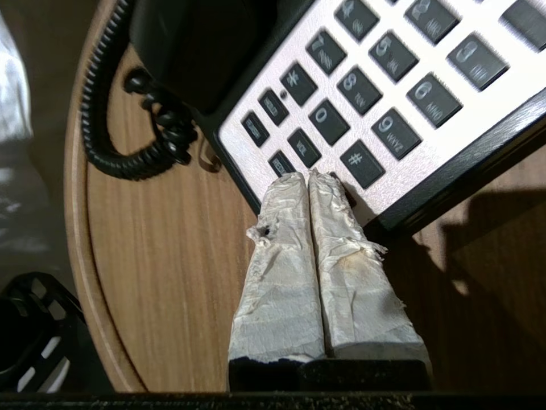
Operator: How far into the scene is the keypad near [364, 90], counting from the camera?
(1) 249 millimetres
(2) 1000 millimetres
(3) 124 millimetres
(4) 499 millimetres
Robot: 3
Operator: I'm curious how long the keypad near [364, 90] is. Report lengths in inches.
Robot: 0.6 inches.
